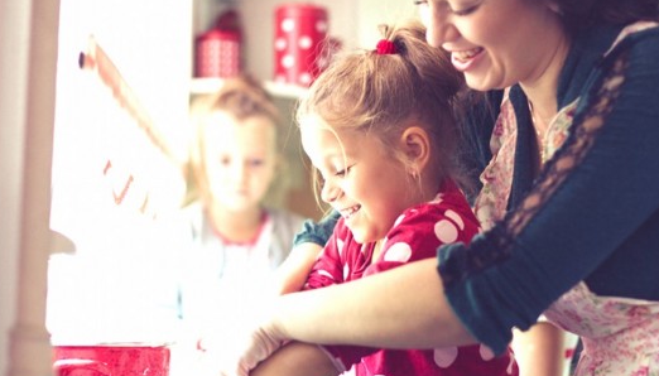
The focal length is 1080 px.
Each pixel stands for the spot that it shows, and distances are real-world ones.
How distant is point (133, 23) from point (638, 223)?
1.30 metres

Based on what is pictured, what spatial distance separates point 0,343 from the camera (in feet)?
2.33

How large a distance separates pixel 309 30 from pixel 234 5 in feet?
1.38

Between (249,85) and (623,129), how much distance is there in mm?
2605

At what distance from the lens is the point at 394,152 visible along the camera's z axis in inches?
48.3

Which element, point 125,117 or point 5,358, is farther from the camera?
point 125,117

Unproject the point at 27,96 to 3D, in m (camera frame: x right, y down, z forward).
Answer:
(-0.20, -0.06, 0.72)

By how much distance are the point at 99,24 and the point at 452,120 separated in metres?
0.59

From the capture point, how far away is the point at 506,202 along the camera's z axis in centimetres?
117

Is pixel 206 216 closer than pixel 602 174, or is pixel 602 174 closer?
pixel 602 174

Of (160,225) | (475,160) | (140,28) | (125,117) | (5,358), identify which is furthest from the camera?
(160,225)

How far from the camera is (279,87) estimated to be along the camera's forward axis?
3.56m

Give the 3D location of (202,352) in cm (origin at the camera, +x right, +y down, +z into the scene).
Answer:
(-14, 19, 123)

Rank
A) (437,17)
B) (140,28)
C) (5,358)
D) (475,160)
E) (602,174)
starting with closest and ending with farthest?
1. (5,358)
2. (602,174)
3. (437,17)
4. (475,160)
5. (140,28)

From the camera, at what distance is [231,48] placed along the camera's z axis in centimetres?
367

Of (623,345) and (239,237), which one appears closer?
(623,345)

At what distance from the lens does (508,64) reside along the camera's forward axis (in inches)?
40.5

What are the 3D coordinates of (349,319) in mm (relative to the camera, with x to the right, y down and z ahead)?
(16, 108, 885)

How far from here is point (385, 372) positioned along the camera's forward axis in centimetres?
114

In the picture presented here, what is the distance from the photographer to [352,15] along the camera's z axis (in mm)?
3869

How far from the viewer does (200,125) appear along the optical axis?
348 cm

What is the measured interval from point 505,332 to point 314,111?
48 cm

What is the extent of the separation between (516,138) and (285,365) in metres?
0.38
